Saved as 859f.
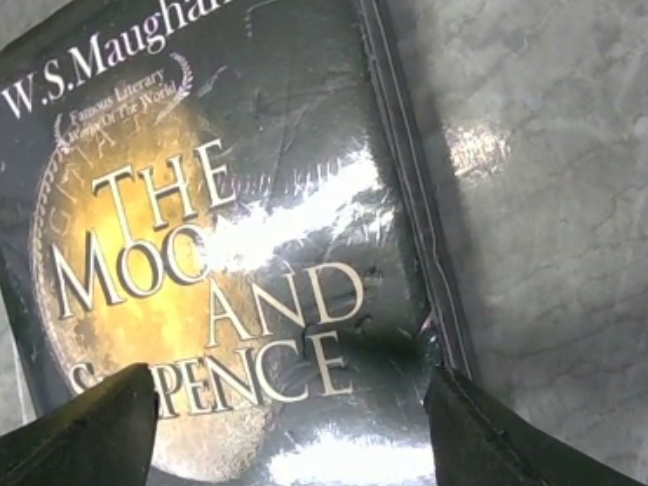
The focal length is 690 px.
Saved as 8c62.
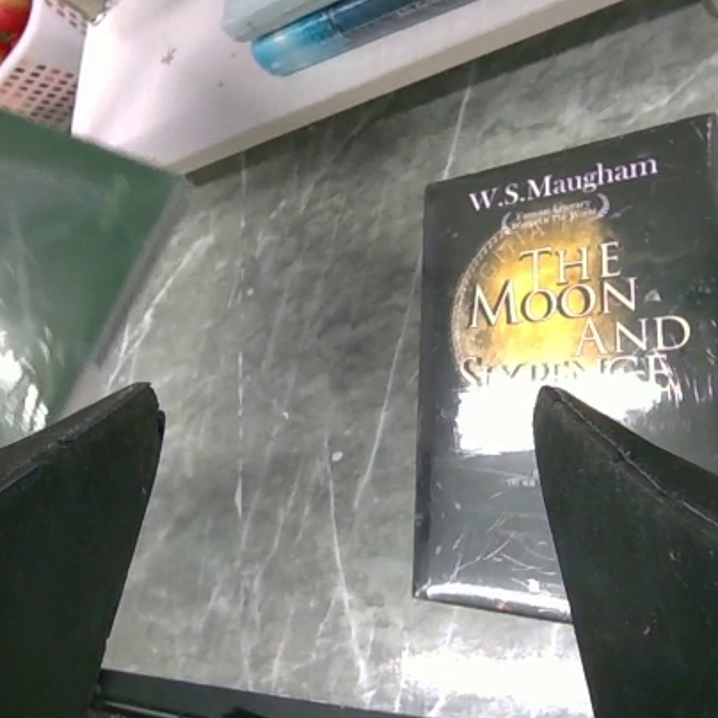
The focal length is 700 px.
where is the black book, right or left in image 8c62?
right
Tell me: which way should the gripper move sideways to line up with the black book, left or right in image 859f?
left
